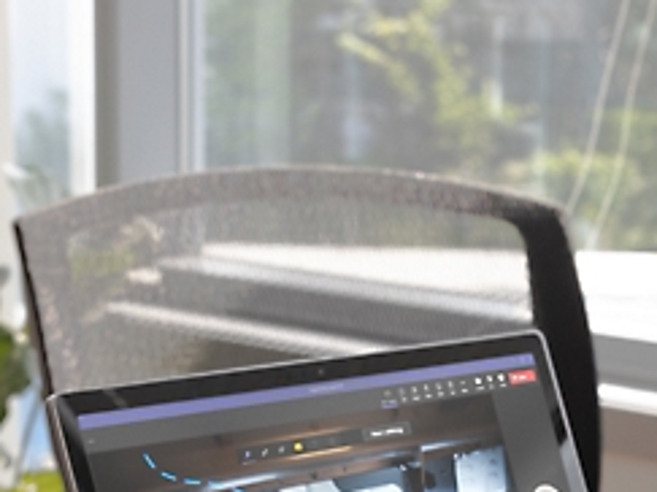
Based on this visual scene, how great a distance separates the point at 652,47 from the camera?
8.79ft

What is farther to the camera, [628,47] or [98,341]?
[628,47]

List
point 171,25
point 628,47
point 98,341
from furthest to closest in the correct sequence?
point 171,25 → point 628,47 → point 98,341

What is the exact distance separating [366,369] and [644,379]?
164 cm

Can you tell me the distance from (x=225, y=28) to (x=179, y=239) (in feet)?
5.30

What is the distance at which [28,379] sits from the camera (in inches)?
107

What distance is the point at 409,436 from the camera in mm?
1070

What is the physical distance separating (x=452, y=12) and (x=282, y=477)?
2.01 metres

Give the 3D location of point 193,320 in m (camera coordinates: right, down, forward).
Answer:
(-0.12, 0.07, 1.73)

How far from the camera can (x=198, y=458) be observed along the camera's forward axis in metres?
1.00

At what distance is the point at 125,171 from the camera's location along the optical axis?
3266mm

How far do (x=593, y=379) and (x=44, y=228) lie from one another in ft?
1.78

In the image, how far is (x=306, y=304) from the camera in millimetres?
1771

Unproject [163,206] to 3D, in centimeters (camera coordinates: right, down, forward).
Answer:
(-15, -4, 176)

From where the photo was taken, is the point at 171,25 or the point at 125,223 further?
the point at 171,25

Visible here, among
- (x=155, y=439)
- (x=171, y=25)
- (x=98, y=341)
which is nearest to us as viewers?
(x=155, y=439)

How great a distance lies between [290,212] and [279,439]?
80cm

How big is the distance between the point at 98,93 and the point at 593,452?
1664 millimetres

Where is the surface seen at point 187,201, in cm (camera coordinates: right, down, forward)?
(-13, -4, 177)

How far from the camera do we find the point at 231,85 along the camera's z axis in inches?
131

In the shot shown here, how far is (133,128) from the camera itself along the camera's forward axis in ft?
10.7

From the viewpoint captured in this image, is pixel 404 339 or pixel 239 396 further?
pixel 404 339

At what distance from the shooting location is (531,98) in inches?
112
